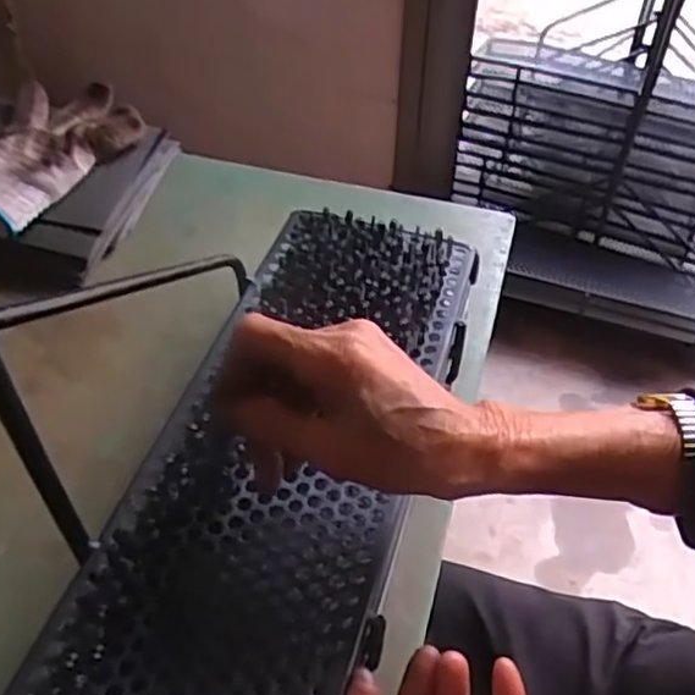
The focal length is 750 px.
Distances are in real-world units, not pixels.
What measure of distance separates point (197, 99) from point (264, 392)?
147.3 cm

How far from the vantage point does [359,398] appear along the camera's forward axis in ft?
1.059

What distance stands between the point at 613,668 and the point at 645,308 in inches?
39.58

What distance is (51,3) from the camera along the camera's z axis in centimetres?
167.2

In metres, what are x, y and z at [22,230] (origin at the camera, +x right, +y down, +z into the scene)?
(-0.251, -0.091, 0.616)

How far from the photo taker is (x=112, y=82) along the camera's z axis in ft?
5.996

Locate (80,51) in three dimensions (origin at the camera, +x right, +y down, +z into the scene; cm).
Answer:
(-59.3, -66.1, 177.1)

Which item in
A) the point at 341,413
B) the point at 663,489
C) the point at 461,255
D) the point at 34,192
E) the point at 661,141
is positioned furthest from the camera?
the point at 661,141

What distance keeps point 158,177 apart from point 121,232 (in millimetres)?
69

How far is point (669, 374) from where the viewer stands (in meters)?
1.415

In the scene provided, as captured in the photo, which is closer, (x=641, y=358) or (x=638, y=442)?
(x=638, y=442)

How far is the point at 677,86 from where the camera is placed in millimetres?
1268

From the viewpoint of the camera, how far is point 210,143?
5.970 ft

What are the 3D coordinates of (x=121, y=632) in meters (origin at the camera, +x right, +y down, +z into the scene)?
(-0.104, 0.132, 0.356)

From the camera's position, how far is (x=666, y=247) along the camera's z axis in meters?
1.492

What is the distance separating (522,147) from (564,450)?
4.190 ft

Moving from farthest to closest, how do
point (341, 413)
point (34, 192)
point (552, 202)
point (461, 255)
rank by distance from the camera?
point (552, 202), point (34, 192), point (461, 255), point (341, 413)

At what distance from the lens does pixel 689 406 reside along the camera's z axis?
0.368 m

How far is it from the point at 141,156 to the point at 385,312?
324 mm

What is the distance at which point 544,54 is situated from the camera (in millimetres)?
1477

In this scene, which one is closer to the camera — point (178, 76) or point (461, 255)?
point (461, 255)

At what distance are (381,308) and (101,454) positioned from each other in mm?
208
